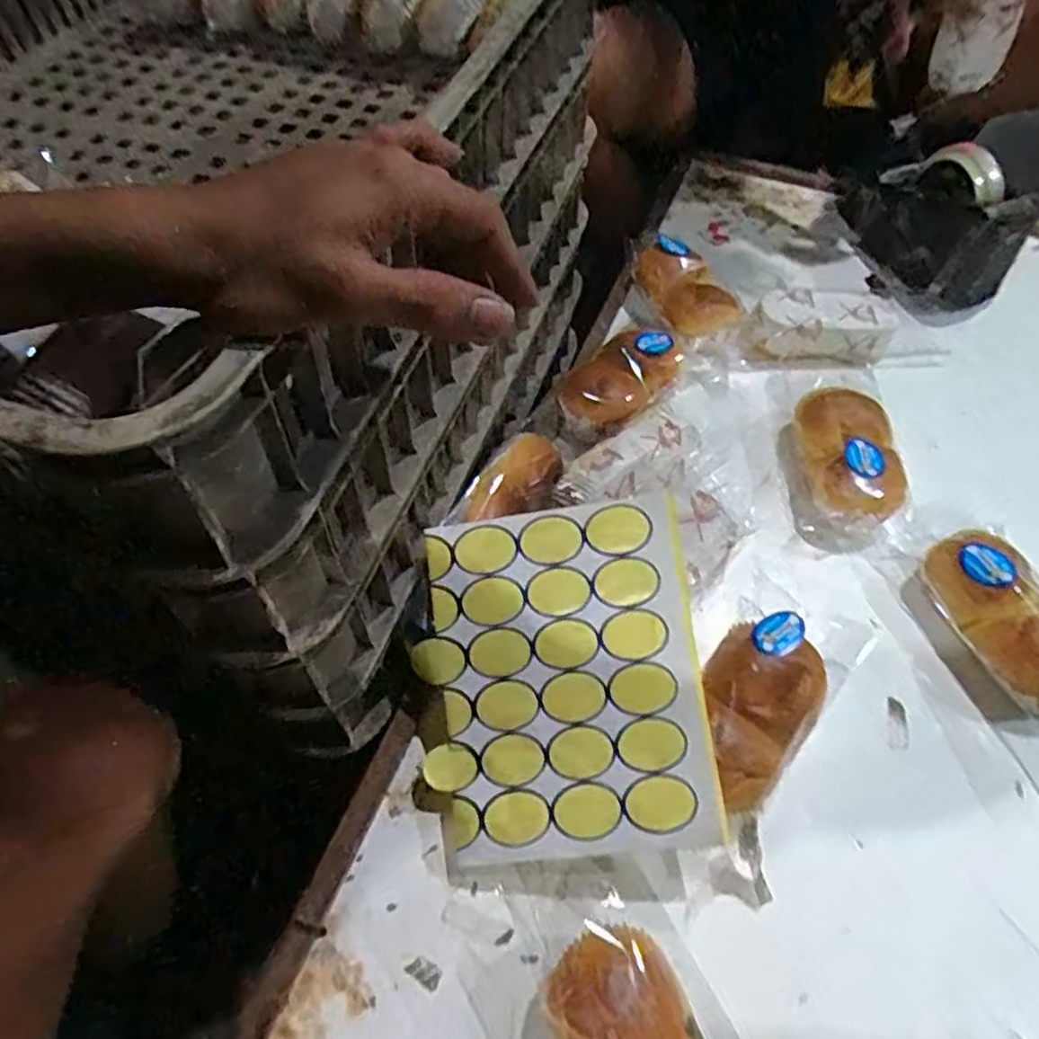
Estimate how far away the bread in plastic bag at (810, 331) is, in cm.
68.8
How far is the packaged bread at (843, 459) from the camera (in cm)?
58.9
